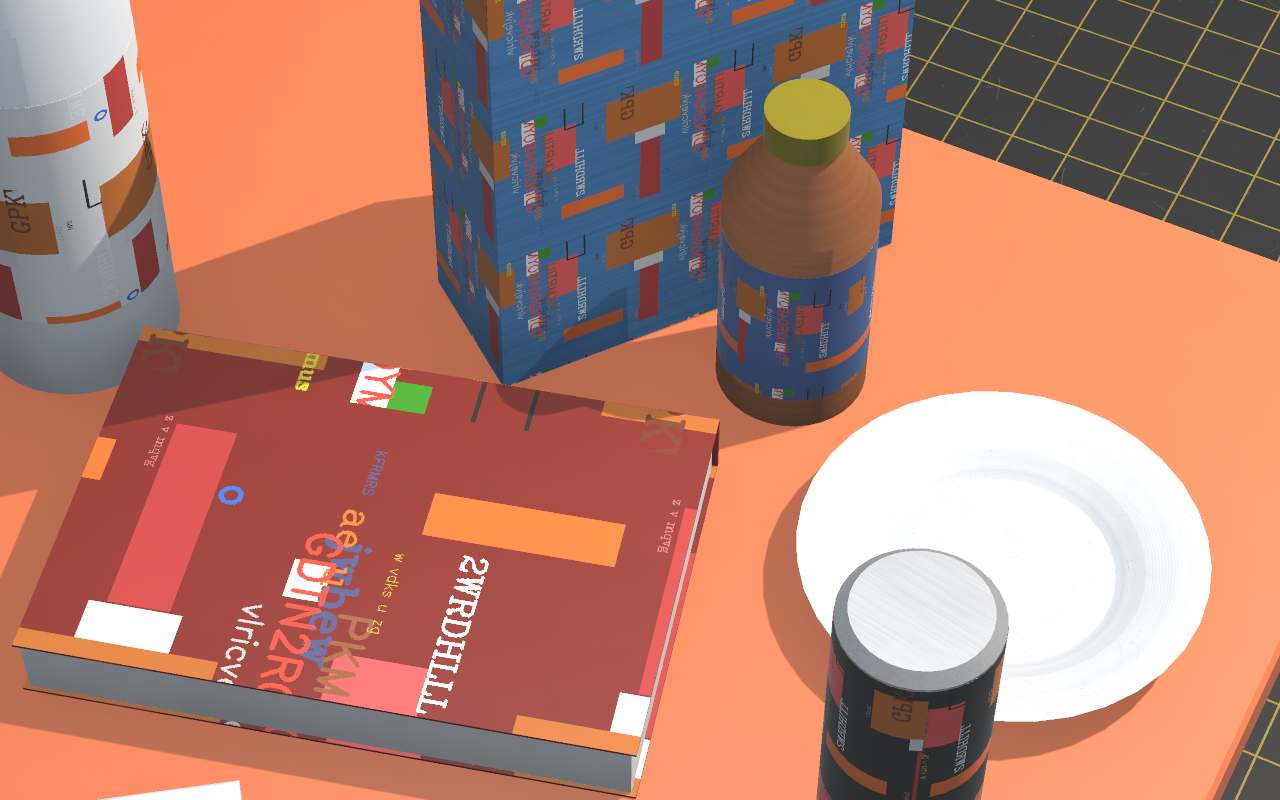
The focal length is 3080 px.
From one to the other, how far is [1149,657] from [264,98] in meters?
0.437

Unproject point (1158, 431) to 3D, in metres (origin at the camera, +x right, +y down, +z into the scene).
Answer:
(0.193, 0.012, 1.148)

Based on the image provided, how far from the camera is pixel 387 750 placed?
1.054 m

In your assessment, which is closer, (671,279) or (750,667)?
(750,667)

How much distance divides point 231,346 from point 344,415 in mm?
55

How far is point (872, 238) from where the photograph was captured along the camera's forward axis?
109.1 centimetres

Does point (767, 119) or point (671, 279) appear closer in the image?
point (767, 119)

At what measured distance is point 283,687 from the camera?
1039mm

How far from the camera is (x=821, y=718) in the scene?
1064mm

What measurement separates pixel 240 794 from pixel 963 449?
0.294 metres

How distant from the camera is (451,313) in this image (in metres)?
1.184

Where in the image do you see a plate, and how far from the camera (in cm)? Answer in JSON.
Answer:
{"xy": [1034, 527], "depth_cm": 111.3}

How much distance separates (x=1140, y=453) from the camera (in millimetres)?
1121

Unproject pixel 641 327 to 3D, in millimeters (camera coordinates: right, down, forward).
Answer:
(1, -28, 1171)

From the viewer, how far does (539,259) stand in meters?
1.115

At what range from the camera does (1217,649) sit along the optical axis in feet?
3.556

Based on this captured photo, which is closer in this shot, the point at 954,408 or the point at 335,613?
the point at 335,613

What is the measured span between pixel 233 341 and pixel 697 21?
8.49 inches
